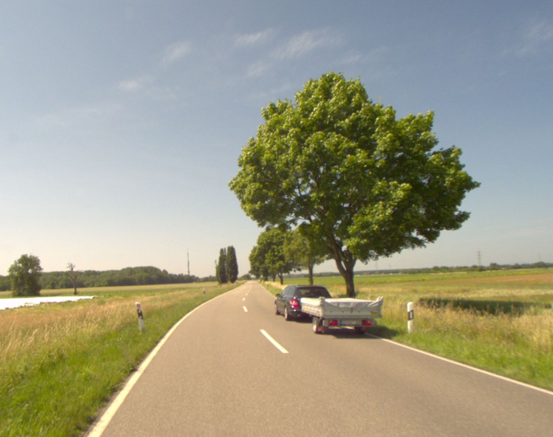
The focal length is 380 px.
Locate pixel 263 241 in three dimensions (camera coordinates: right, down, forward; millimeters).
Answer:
(-2927, 4478, 72856)

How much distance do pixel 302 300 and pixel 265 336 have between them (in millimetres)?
2025

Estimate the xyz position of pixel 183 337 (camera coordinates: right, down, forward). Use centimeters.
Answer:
(-280, 353, 1089)

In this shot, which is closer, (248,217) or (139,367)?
(139,367)

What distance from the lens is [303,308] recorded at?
41.6ft

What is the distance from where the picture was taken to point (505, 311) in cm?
2049

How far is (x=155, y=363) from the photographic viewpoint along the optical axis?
23.4ft

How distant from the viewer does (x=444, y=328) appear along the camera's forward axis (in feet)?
38.9

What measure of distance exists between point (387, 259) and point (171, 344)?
1500cm

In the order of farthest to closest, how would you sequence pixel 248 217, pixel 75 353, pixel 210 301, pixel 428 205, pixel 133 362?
pixel 210 301 → pixel 248 217 → pixel 428 205 → pixel 75 353 → pixel 133 362

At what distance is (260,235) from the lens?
76378 millimetres

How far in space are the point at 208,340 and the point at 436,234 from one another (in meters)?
16.2

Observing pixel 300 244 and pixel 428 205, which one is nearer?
pixel 428 205

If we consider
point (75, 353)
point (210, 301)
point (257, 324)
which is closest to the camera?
point (75, 353)

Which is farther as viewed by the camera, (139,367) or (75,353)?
(75,353)

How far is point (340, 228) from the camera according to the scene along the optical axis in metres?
24.8

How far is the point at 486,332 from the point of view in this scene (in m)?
10.5

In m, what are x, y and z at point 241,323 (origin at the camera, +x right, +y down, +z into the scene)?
(-1.37, 4.08, 14.62)

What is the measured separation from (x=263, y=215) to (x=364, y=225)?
16.0 feet

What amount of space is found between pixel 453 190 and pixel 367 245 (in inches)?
178

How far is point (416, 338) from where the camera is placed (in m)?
10.3

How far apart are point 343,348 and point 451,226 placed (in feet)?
45.0

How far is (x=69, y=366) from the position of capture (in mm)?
6423
